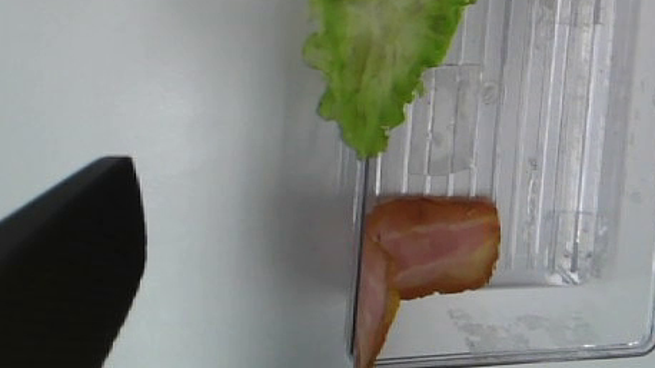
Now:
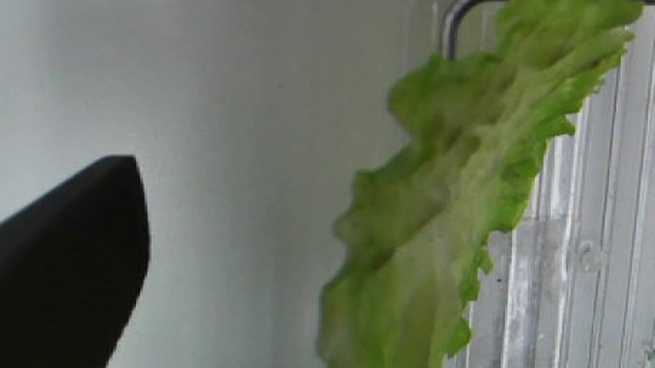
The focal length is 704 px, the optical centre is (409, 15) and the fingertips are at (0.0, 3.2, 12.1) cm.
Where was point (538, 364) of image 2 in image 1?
[457, 166]
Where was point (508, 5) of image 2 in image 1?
out of view
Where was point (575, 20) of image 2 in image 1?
out of view
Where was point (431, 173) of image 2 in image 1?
out of view
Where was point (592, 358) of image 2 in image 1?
[495, 166]
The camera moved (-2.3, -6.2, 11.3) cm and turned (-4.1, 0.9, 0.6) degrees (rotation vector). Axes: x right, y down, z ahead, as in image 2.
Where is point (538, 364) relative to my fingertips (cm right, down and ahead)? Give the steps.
Match in image 1: (457, 166)
Lens distortion: small
Corrected for the turn = (457, 166) rotated by (4.1, -0.9, -0.6) degrees = (447, 113)
Parallax in y = 113 − 364 = -251 px
Pixels from centre = 113 − 15 = 98 px
Depth = (focal length × move down − pixels from centre × move ahead) / parallax = (704 × (-6.2) − 98 × 11.3) / (-251) = (-4364.8 − 1107.4) / (-251) = -5472.2 / (-251) = 21.8 cm
Right of the camera = (x − centre x) × depth / focal length = (538 − 409) × 21.8 / 704 = 4.0 cm
Down from the camera = (y − centre y) × depth / focal length = (364 − 15) × 21.8 / 704 = 10.8 cm
From the fingertips = (right, down, depth) − fingertips = (4.0, 10.8, 21.8) − (0.0, 3.2, 12.1) = (4.0, 7.6, 9.7) cm
Would closing now pinch that exact spot? no
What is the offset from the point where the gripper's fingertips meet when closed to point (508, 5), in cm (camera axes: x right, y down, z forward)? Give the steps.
Match in image 1: out of view, so can't triangulate
Depth ≈ 12.1 cm
Right of the camera = (x − centre x) × depth / focal length = (508 − 409) × 12.1 / 704 = 1.7 cm
Down from the camera = (y − centre y) × depth / focal length = (5 − 15) × 12.1 / 704 = -0.2 cm
From the fingertips = (right, down, depth) − fingertips = (1.7, -0.2, 12.1) − (0.0, 3.2, 12.1) = (1.7, -3.4, 0.0) cm
Would closing now pinch that exact spot? no
